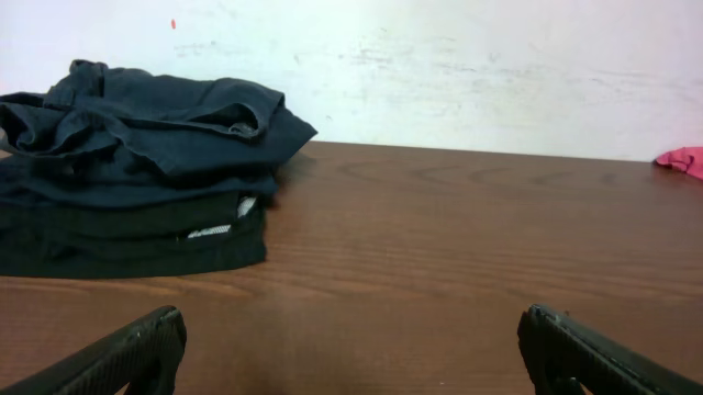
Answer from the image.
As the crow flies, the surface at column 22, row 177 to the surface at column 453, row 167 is 527 mm.
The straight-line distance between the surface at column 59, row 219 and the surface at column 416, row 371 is 332 mm.
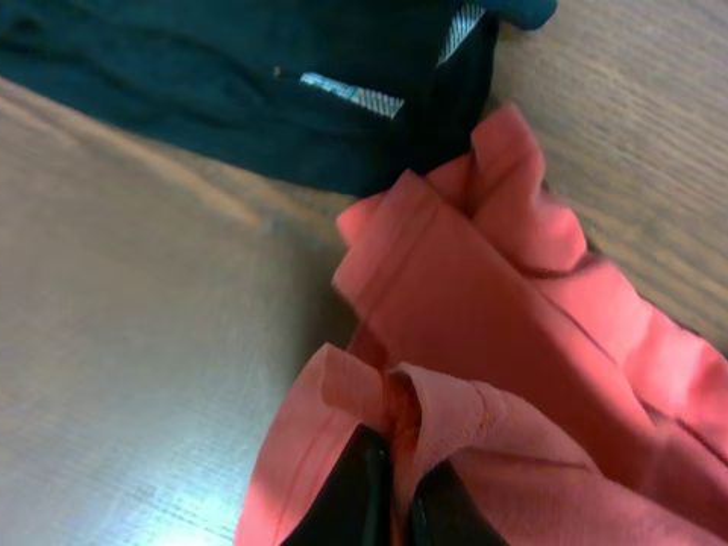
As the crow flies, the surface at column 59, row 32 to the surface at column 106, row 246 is 81 mm.
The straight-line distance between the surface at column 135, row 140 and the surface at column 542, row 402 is 191 mm.
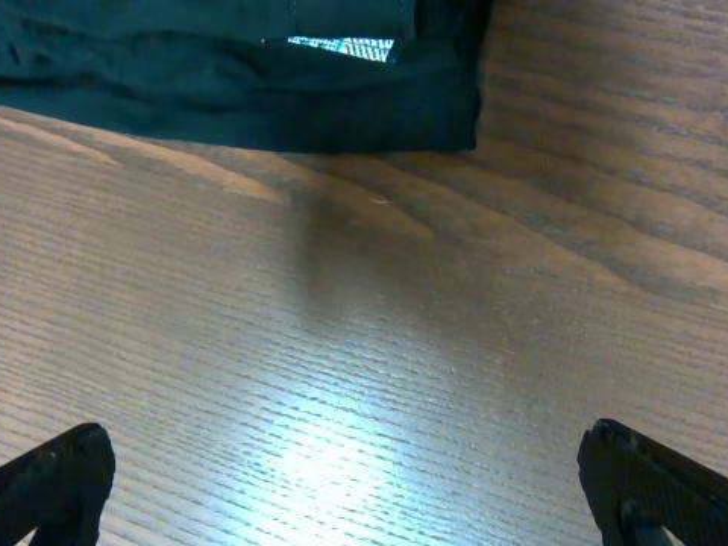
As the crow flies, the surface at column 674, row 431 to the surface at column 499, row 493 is 68 mm.
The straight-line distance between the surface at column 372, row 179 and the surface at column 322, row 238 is 31 mm.
